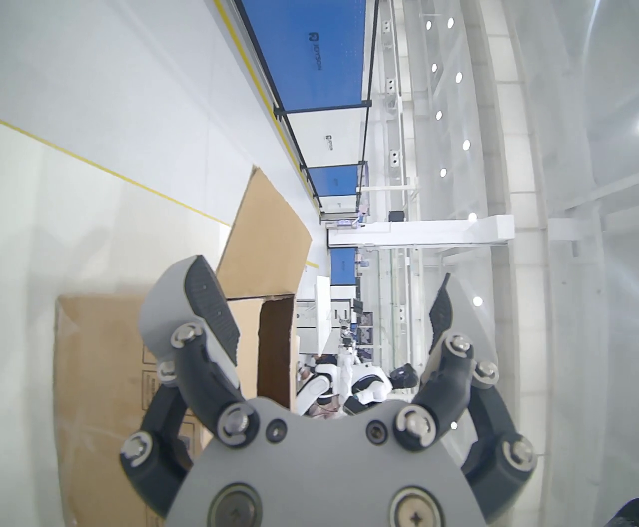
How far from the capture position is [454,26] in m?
5.184

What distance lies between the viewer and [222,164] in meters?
1.671

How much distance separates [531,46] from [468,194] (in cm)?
292.1

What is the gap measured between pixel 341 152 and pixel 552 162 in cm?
361.7

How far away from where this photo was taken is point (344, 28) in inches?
70.71

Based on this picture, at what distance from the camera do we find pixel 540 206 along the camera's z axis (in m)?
4.098

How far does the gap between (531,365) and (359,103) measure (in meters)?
5.050

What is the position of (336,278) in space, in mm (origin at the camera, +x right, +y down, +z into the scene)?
(303, 444, 7134)

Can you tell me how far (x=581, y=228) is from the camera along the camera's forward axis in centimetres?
335.1

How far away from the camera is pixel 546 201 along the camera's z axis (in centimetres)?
396.2

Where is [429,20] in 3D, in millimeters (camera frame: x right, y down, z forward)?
(2848, -6804, 6150)

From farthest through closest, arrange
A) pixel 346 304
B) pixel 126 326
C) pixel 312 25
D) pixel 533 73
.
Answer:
pixel 533 73 → pixel 346 304 → pixel 312 25 → pixel 126 326

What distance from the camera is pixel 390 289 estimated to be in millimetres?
7139

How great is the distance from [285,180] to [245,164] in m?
1.249

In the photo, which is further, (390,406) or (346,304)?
(346,304)

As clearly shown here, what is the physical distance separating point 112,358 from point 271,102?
3063 mm

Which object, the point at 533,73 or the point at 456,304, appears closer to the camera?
the point at 456,304

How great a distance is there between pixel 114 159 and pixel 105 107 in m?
0.191

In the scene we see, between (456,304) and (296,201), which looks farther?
(296,201)

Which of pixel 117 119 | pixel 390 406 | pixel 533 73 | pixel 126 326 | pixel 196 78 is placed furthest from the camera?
pixel 533 73

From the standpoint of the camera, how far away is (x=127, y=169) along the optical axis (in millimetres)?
944

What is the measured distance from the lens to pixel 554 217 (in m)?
3.854

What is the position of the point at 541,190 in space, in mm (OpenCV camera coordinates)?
(3860, -1300, 4073)
